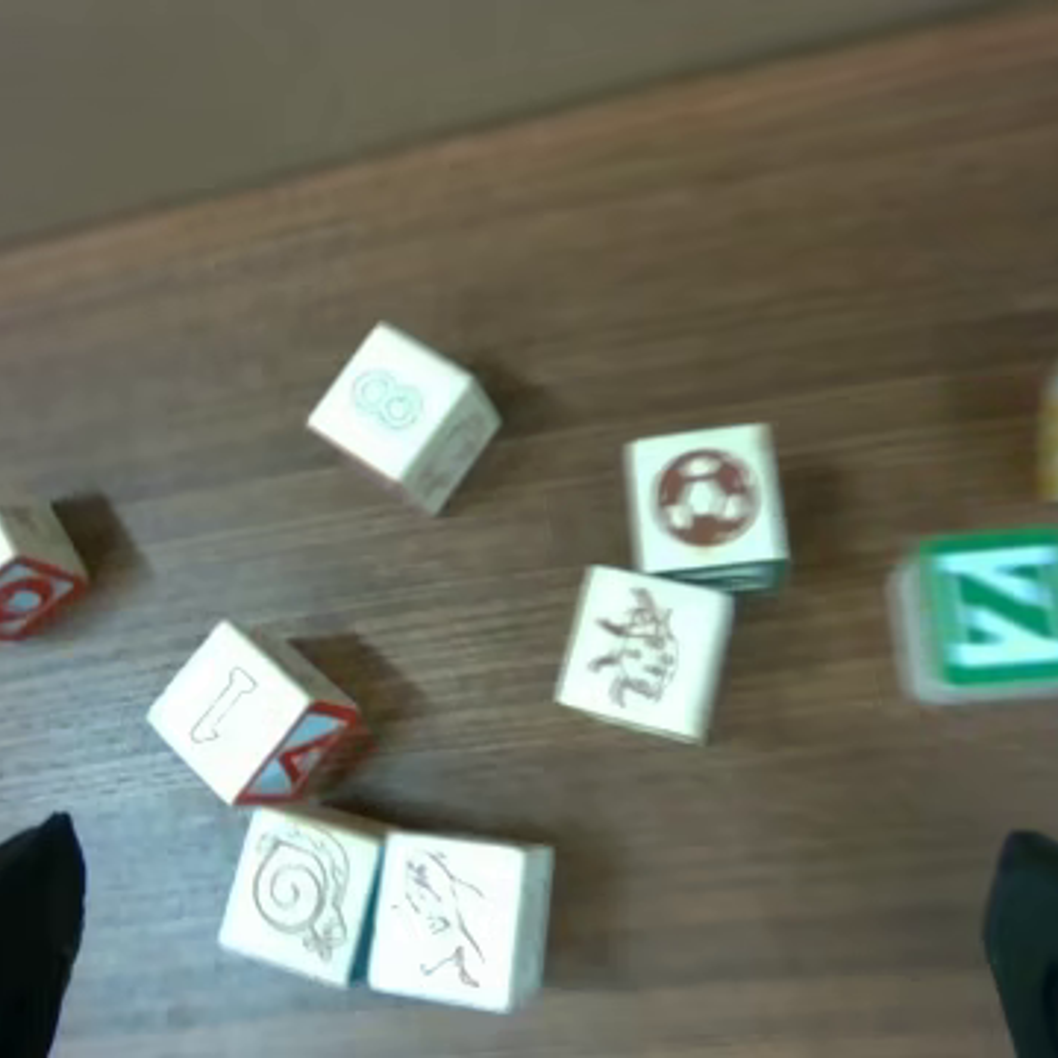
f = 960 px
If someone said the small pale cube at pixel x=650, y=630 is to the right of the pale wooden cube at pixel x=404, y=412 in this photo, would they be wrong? no
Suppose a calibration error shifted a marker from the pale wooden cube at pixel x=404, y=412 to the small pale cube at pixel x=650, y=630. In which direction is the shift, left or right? right
